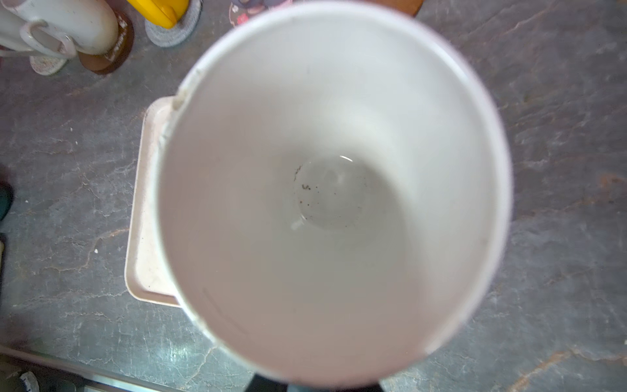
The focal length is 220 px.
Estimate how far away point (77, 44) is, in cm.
33.9
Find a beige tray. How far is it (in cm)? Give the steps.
Position in the image: (149, 285)
Opposite edges: (146, 109), (152, 302)
Size in the image = √((152 − 146)² + (302 − 109)²) = 193 px
True size ≈ 26.0 cm
Depth = focal length × true size / size in the image = 220 × 26.0 / 193 = 29.6 cm
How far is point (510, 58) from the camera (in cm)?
24.3
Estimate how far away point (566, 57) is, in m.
0.230
